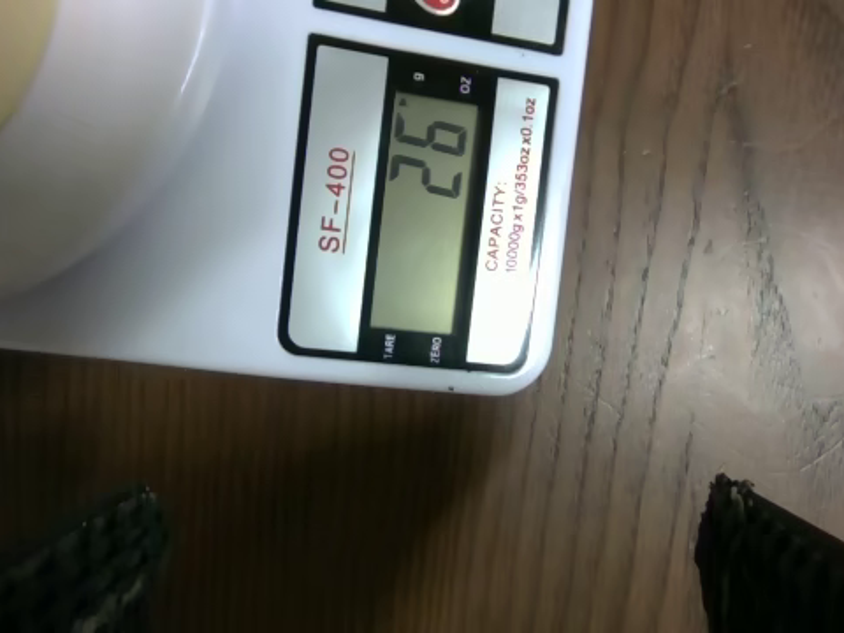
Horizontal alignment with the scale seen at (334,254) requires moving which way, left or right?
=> Left
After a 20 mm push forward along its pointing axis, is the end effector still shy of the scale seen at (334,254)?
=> Yes
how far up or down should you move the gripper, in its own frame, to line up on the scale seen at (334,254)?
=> Up 3.0 cm
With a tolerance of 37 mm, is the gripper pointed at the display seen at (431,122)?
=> No
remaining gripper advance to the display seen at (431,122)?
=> About 6.2 cm
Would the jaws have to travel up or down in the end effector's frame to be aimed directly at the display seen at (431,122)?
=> Up
